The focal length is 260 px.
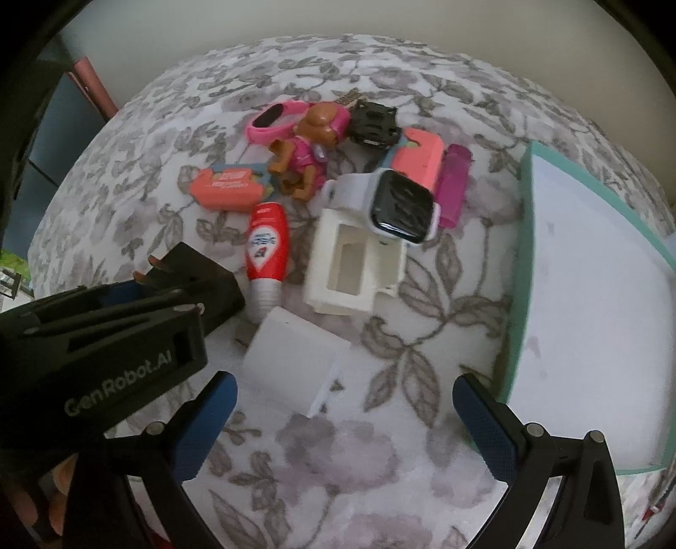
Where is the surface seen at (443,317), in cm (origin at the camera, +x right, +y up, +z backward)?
(5.8, -1.1, -14.3)

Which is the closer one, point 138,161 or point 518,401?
point 518,401

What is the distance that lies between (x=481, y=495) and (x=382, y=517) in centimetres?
6.2

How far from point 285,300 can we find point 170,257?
0.073m

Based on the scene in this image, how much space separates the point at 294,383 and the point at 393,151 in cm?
15.9

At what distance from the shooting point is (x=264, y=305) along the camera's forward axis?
0.139m

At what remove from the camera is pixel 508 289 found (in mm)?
143

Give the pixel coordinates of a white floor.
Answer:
(598, 303)

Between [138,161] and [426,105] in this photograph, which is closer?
[426,105]

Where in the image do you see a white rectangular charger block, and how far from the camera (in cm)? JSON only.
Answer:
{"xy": [295, 359], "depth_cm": 11.6}

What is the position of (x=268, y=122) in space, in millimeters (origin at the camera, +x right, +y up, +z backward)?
(-72, 170, -204)

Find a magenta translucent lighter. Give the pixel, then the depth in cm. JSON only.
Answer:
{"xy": [452, 186], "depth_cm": 15.8}

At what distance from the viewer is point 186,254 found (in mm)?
121

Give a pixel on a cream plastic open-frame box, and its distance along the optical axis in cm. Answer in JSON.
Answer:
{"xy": [350, 270], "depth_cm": 13.3}

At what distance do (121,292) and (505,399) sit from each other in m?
0.206

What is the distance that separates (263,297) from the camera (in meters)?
0.139

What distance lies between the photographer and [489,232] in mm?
155

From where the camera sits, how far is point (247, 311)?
0.490ft

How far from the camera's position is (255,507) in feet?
0.381

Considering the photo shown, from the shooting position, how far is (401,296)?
0.487 feet
